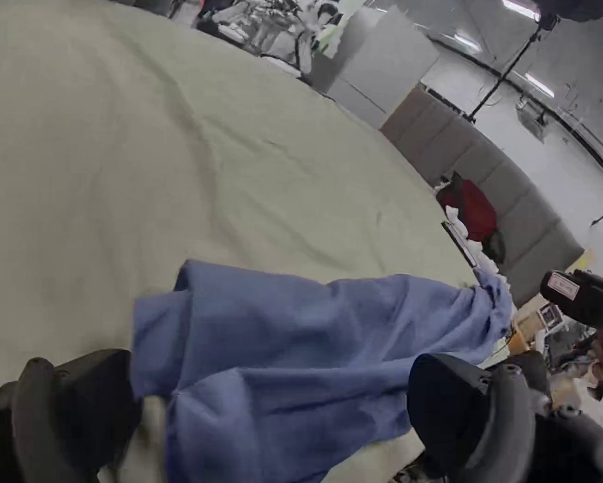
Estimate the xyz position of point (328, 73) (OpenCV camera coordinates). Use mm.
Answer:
(391, -2200, 2989)

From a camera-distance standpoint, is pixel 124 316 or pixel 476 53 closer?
pixel 124 316

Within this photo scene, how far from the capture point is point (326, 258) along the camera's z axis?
220mm

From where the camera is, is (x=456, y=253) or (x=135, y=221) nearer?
(x=135, y=221)

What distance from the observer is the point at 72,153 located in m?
0.12

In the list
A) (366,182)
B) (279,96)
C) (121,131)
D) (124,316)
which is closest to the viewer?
(124,316)

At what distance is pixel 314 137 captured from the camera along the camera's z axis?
44.9 centimetres

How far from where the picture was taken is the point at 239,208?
191 mm

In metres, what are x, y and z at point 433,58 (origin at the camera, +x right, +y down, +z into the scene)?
(1.814, -2.377, 2.649)

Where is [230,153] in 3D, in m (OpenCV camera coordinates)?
(-0.067, -0.084, 0.234)

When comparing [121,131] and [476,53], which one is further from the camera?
[476,53]

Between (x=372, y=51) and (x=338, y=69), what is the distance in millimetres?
496

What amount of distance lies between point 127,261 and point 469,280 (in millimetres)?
621

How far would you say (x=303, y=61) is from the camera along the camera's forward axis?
257.6cm

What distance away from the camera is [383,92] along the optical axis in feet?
9.92

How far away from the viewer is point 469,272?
1.854 feet

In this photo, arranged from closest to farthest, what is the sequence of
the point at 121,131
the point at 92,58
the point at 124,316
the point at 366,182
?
the point at 124,316 < the point at 121,131 < the point at 92,58 < the point at 366,182

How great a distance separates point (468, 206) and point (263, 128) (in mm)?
828

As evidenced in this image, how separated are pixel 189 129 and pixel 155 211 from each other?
121mm

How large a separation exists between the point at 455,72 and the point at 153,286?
8404 millimetres

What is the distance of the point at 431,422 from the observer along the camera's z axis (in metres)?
0.07

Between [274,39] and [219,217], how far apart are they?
3985 millimetres

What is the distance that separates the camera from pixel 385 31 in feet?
7.76
